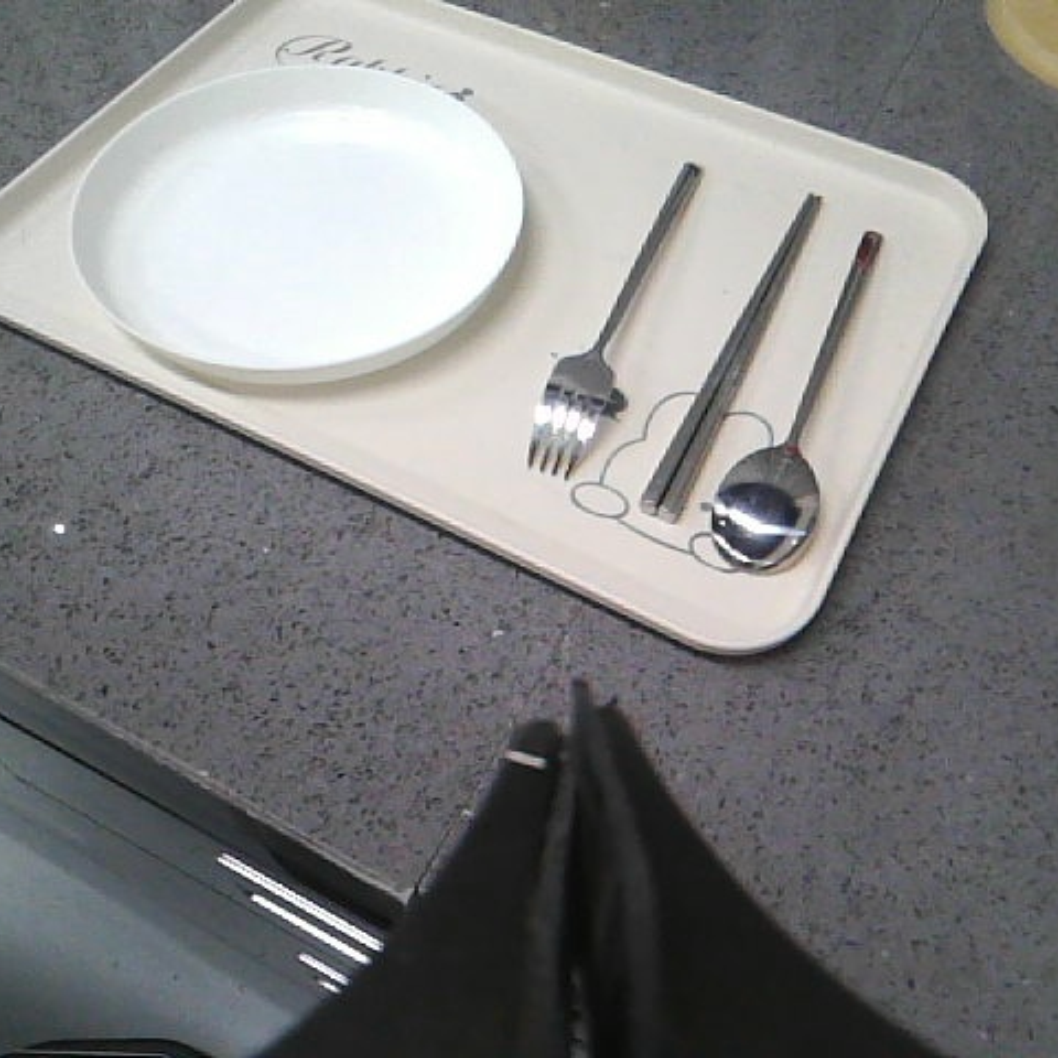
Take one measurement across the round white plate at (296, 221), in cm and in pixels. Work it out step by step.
Actual size ≈ 18.1 cm
Opposite edges: (73, 224), (519, 224)
Size in the image = 519 − 73 = 446 px
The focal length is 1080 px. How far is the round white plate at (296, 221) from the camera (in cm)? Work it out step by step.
Distance from the camera = focal length × actual size ÷ size in the image = 1080 × 18.1 ÷ 446 = 43.8 cm
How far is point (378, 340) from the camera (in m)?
0.429
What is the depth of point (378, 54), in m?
0.539
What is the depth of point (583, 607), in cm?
37.2
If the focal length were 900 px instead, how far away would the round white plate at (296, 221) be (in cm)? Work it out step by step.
Distance from the camera = focal length × actual size ÷ size in the image = 900 × 18.1 ÷ 446 = 36.5 cm
